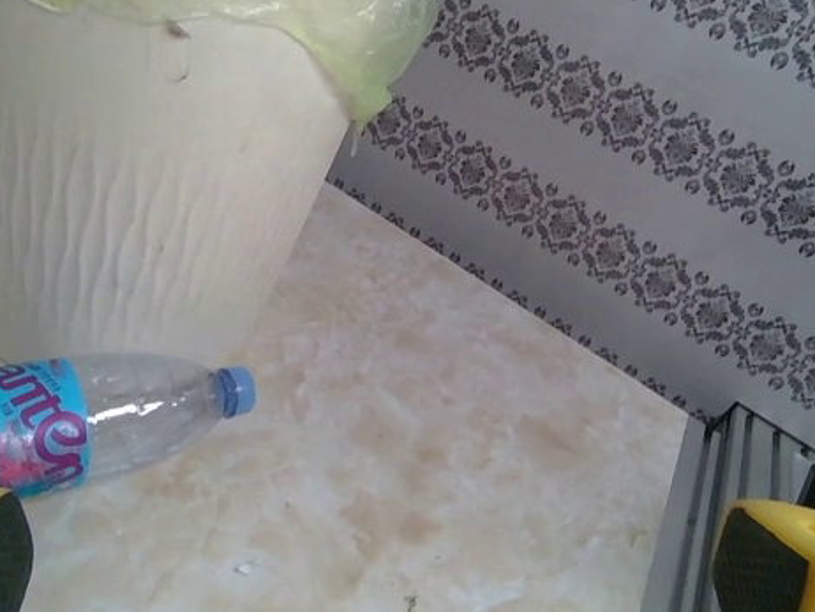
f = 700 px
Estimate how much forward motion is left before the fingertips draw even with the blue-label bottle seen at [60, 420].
about 0.210 m
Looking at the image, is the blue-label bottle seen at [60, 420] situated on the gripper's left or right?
left
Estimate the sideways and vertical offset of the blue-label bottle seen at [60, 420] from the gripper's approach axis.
0.156 m to the left and 0.146 m down
